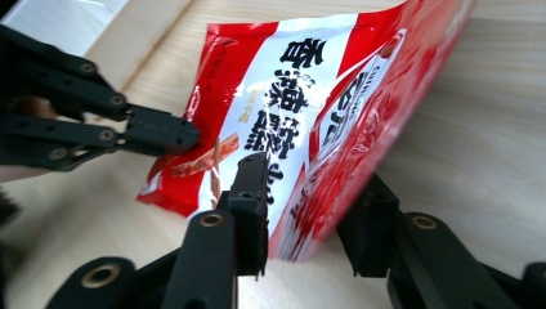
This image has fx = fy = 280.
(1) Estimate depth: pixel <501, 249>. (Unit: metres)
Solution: 0.098 m.
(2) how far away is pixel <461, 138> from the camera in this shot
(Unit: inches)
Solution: 4.7 in.
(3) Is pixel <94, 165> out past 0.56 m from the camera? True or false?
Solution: False.
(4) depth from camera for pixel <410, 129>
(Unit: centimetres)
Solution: 13.2 cm.
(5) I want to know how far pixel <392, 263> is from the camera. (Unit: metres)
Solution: 0.073 m.
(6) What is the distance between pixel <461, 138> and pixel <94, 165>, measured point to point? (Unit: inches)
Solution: 11.6 in.
